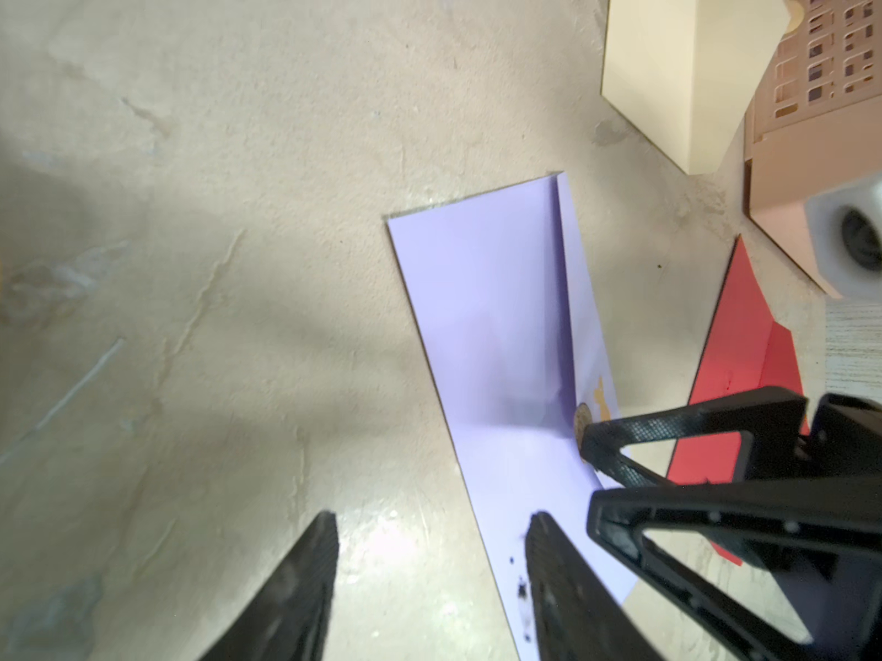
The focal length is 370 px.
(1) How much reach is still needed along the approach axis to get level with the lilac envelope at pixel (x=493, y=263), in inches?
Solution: 3.5
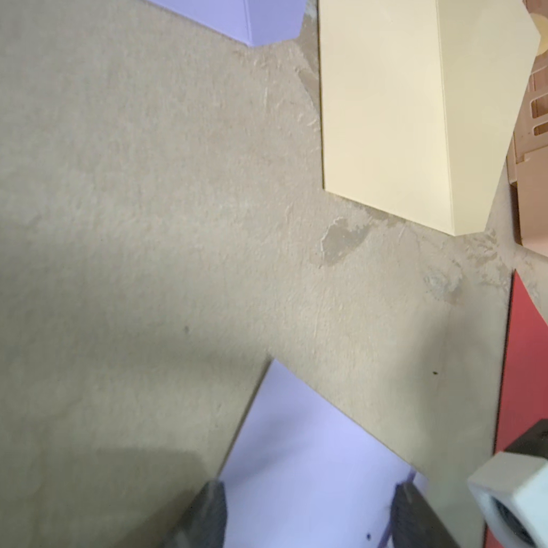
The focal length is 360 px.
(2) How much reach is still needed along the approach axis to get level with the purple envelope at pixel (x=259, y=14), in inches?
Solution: 3.2
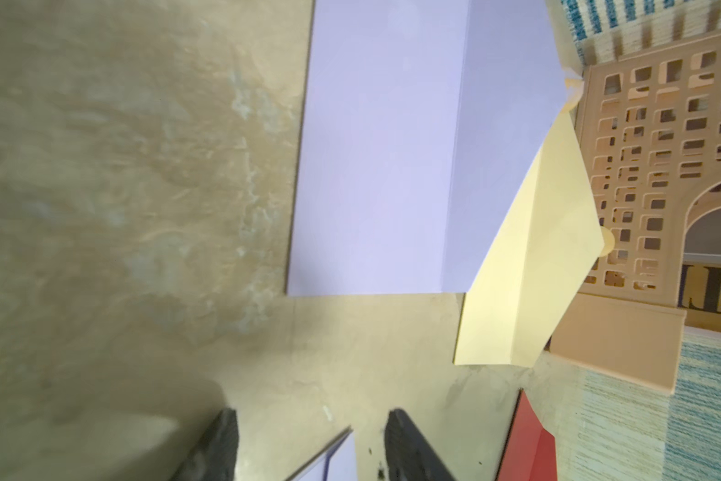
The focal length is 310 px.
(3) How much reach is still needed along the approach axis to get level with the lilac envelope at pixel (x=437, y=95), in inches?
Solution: 4.4
